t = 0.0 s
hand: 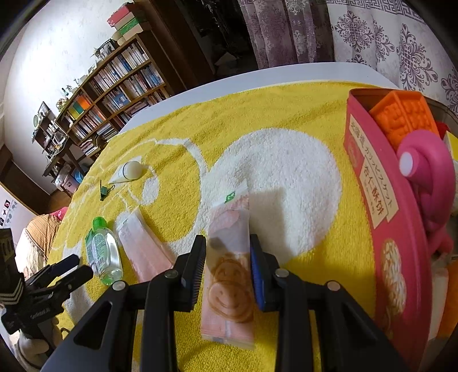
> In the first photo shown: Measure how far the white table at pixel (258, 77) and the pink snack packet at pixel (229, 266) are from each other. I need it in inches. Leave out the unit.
15.4
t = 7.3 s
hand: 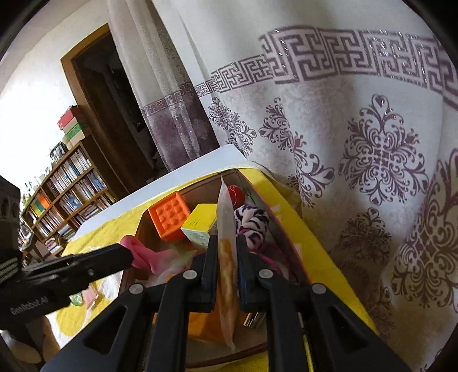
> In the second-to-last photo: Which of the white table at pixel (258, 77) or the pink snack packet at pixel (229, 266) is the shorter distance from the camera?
pink snack packet
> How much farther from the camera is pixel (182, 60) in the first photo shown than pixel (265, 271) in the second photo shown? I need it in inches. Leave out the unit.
41.9
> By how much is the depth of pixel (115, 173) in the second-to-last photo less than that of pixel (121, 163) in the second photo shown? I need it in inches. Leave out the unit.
48.8
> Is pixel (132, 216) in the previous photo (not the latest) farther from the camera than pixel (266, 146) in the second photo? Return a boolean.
False
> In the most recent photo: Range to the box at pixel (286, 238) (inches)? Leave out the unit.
5.4
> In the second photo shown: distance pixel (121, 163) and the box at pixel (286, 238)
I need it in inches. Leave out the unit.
70.4
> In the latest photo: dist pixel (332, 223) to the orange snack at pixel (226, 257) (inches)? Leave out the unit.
7.3
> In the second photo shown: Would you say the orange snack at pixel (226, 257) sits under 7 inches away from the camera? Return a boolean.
True
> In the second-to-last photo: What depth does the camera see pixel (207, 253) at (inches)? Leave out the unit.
4.4
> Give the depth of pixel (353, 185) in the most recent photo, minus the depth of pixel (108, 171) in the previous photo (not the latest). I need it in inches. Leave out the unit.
-5.1
